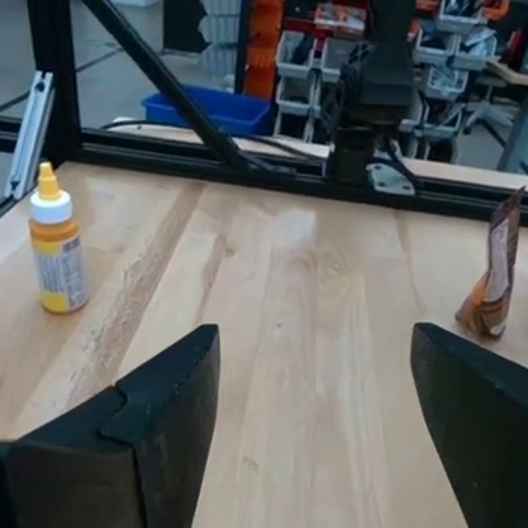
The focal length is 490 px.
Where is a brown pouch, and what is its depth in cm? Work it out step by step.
Location: (483, 312)
Edges: (476, 332), (520, 209)
Apparent span = sqrt((520 - 476)^2 + (332 - 209)^2) = 131 px
Physical span: about 10.8 cm
Depth = focal length * physical span / apparent span = 490 * 10.8 / 131 = 40.4 cm
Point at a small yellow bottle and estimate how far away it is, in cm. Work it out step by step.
Location: (56, 236)
Edges: (32, 240), (78, 234)
Apparent span = sqrt((78 - 32)^2 + (240 - 234)^2) = 46 px
Physical span: about 3.2 cm
Depth = focal length * physical span / apparent span = 490 * 3.2 / 46 = 34.1 cm
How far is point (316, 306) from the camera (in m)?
0.431
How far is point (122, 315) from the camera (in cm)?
39.1
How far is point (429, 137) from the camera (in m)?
2.120
